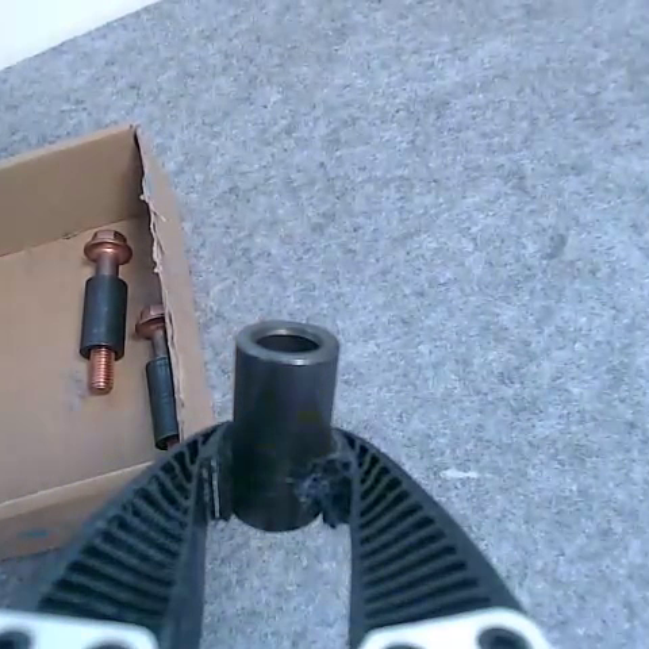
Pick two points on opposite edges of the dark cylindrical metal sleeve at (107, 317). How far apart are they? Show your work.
Real size ≈ 1.7 cm
Endpoints: (83, 316), (125, 318)
Size in pixels = √((125 − 83)² + (318 − 316)²) = 42 px
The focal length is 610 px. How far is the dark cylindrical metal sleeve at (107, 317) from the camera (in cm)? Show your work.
Distance = focal length × real size ÷ size in pixels = 610 × 1.7 ÷ 42 = 24.7 cm
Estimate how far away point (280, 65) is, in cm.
33.1
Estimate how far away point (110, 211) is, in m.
0.294
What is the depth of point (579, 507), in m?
0.208
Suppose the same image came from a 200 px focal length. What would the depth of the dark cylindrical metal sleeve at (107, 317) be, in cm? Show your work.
Distance = focal length × real size ÷ size in pixels = 200 × 1.7 ÷ 42 = 8.1 cm
